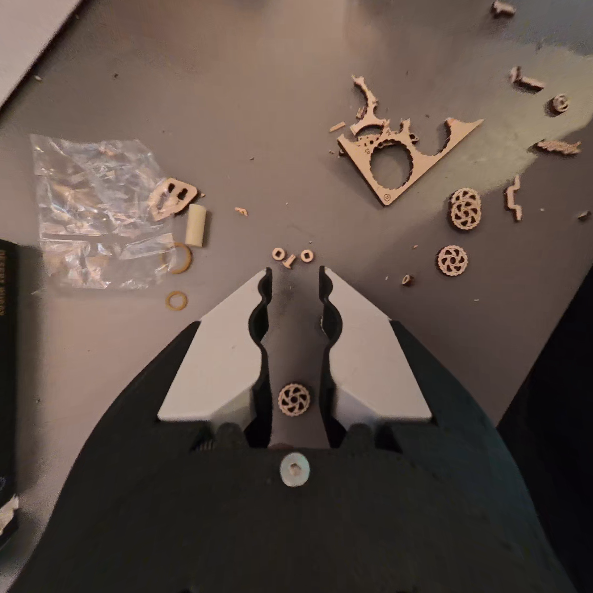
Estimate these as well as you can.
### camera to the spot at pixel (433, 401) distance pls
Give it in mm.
about 66 millimetres

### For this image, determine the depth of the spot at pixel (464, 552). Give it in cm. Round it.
about 4 centimetres

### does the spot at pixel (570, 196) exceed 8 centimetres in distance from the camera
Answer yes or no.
yes

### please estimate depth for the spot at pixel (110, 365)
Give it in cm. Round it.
about 16 centimetres

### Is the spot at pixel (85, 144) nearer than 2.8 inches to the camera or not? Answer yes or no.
no

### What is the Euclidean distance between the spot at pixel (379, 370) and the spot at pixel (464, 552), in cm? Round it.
about 4 centimetres

